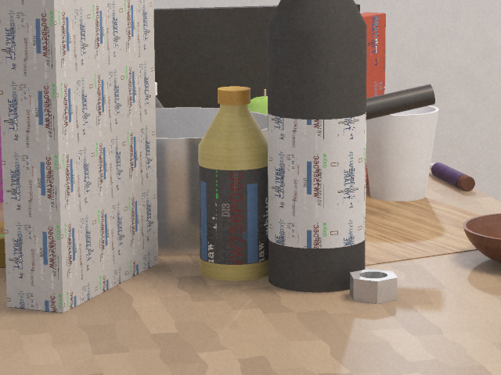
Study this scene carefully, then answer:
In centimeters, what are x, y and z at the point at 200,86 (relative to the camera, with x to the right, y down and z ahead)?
(-7.2, -14.5, 235.8)

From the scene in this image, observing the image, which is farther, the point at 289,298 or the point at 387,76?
the point at 387,76

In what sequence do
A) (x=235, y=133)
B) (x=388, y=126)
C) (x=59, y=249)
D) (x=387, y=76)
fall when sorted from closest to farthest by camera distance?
1. (x=59, y=249)
2. (x=235, y=133)
3. (x=388, y=126)
4. (x=387, y=76)

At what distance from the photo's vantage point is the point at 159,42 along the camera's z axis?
2.333 m

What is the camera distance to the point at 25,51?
1.366m

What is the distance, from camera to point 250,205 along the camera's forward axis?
149.0 cm

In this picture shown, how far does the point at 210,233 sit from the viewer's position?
4.919 ft

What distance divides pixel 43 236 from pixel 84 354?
0.147 m

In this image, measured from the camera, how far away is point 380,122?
1.818m

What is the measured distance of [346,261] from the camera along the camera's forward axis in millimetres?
1460

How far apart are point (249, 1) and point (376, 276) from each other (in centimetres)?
336.2

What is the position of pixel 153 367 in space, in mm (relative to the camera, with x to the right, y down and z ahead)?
(-73, 137, 1250)

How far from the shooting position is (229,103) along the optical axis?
1.486 meters

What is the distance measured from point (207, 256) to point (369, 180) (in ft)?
1.317

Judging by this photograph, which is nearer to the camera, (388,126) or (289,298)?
(289,298)

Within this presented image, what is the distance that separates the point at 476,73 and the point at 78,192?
3386mm

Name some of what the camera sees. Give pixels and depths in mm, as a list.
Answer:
- cup [400, 154]: 1822 mm
- marker [452, 176]: 1916 mm

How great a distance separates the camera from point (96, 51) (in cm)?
142.1
